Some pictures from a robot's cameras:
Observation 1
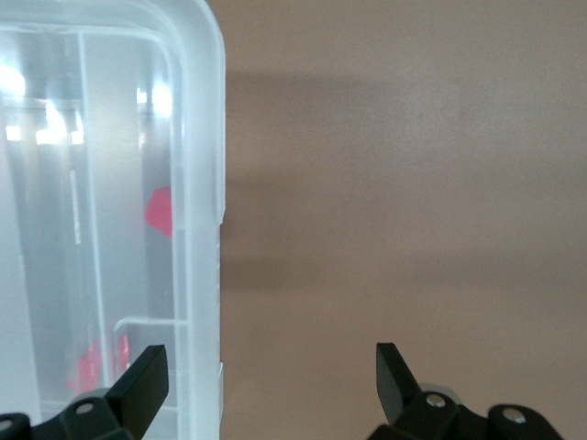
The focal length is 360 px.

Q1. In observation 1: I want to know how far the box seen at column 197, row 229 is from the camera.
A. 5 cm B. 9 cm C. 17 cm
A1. C. 17 cm

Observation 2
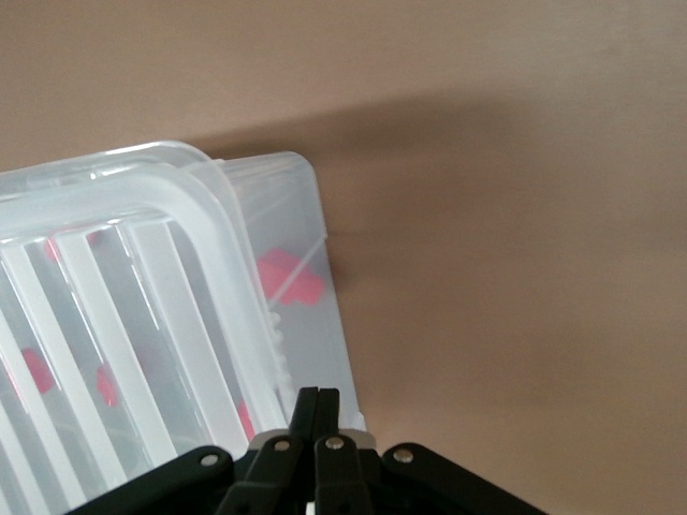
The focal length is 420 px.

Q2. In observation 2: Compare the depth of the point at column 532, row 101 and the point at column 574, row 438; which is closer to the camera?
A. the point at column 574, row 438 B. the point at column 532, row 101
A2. B. the point at column 532, row 101

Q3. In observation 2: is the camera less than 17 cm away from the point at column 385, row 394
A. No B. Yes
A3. A. No

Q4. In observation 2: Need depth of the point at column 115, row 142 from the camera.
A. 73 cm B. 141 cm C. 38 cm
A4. C. 38 cm

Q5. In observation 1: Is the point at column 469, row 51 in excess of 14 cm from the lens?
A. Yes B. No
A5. A. Yes

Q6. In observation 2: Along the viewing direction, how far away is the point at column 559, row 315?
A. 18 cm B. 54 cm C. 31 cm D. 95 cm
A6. C. 31 cm

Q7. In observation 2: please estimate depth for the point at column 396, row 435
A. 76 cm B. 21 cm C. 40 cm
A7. C. 40 cm

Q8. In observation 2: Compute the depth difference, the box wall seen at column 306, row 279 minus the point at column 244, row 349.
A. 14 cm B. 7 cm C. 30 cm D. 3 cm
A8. A. 14 cm

